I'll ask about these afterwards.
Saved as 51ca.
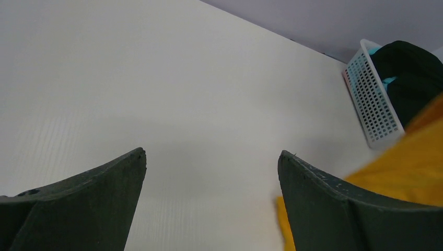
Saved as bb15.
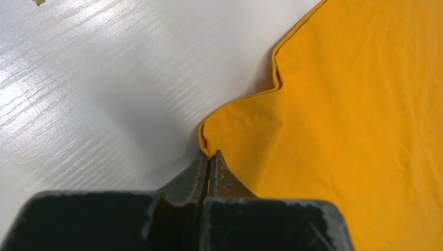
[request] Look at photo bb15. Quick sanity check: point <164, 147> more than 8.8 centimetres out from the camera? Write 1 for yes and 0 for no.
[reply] 1
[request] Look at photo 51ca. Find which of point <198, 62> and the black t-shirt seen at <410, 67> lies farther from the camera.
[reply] The black t-shirt seen at <410, 67>.
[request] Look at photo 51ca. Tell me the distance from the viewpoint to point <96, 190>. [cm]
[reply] Approx. 8.9 centimetres.
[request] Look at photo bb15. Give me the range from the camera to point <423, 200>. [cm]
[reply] Approx. 29.2 centimetres.
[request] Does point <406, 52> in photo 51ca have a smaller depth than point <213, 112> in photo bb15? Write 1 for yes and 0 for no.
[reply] 0
